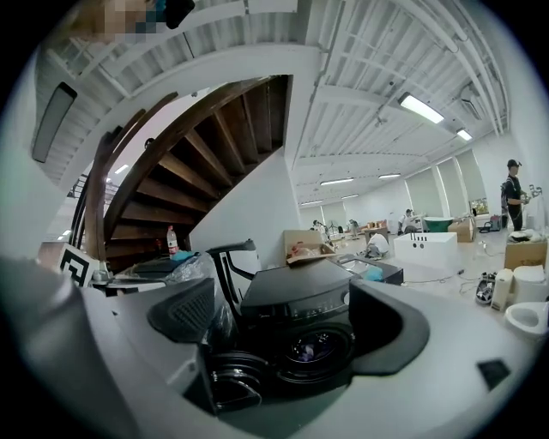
Which one is closer to the lens, the washing machine @ [300, 314] or pixel [310, 110], in this image?
=> The washing machine @ [300, 314].
Which one is closer to the lens, pixel [299, 246] or pixel [301, 273], in this image?
=> Pixel [301, 273].
Which one is closer to the lens, pixel [287, 194] or pixel [334, 102], in this image?
=> Pixel [334, 102].
Which one is closer to the lens, pixel [304, 136] or pixel [223, 265], in this image?
=> Pixel [223, 265].
